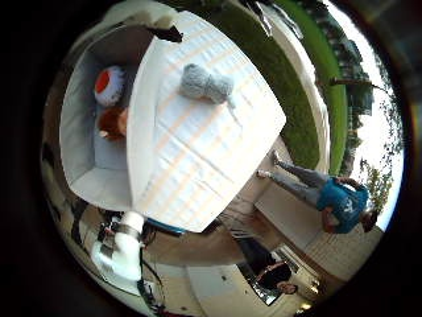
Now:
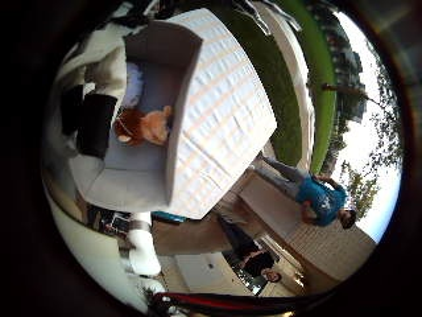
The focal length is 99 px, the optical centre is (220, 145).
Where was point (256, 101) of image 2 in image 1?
[255, 89]
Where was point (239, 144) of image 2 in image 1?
[239, 142]
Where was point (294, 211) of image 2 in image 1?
[314, 219]
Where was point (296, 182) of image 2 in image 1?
[316, 187]
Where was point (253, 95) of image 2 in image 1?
[251, 84]
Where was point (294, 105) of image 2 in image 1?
[305, 104]
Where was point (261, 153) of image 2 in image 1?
[276, 157]
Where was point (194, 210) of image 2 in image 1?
[192, 221]
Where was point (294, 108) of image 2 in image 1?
[306, 108]
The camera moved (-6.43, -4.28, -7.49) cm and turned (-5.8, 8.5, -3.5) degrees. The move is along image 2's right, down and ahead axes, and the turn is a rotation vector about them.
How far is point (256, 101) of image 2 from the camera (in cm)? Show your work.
In image 1: (255, 89)
Lens distortion: too large to triangulate
Estimated depth ≈ 40.9 cm
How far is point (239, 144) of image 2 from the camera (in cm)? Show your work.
In image 1: (239, 142)
Lens distortion: small
Corrected for the turn = (239, 142) rotated by (5.8, -8.5, 3.5) degrees = (225, 133)
Disparity in x = 225 - 239 = -14 px
Pixels from centre = 225 - 220 = 5 px
Depth = (focal length * move right - pixels from centre * move ahead) / disparity = (99 * (-6.43) - 5 * (-7.49)) / (-14) = (-636.57 - (-37.45)) / (-14) = -599.12 / (-14) = 42.8 cm
